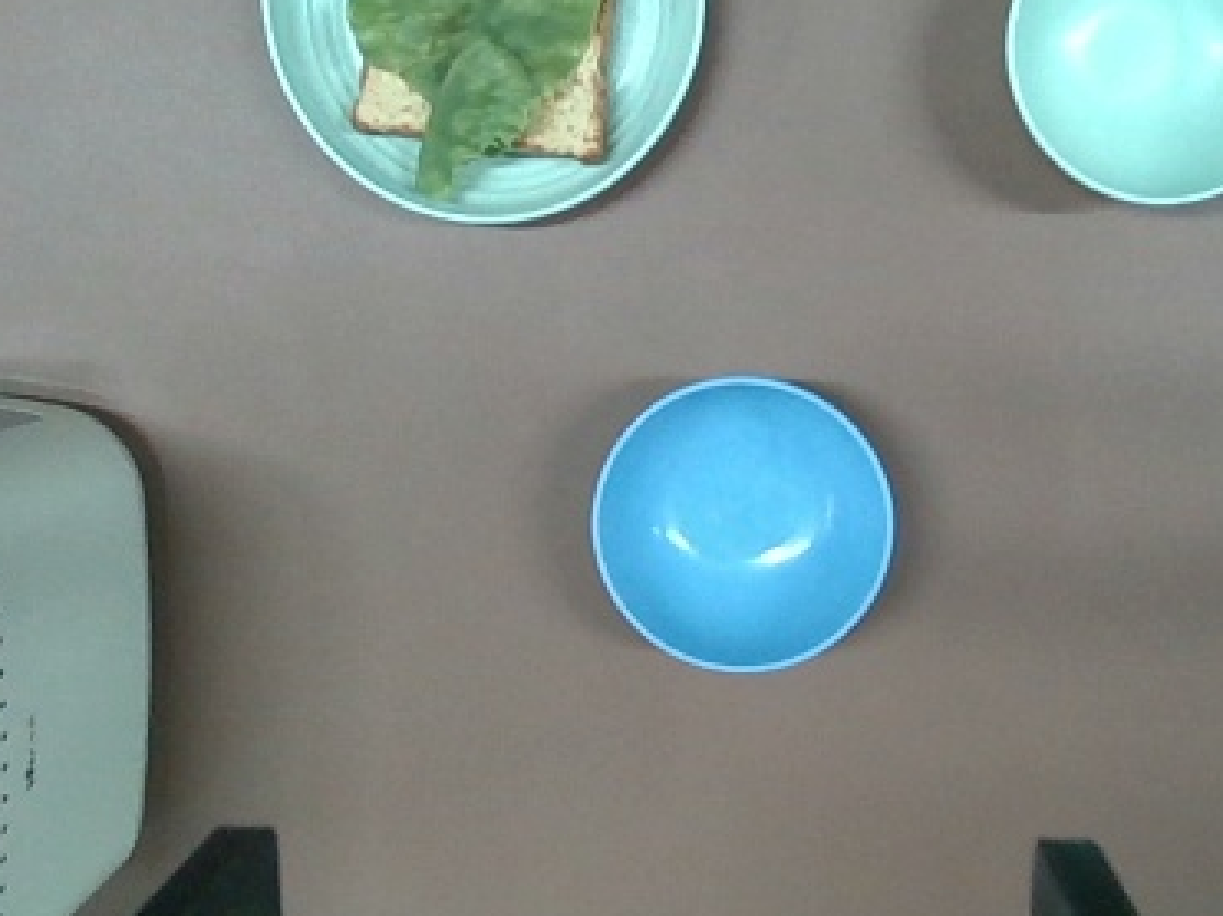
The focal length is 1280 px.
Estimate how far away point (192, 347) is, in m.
0.621
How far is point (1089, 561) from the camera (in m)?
0.624
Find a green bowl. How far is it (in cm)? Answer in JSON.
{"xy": [1171, 1], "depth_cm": 56.7}
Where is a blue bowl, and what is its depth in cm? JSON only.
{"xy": [740, 518], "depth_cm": 61.8}
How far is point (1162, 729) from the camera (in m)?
0.634
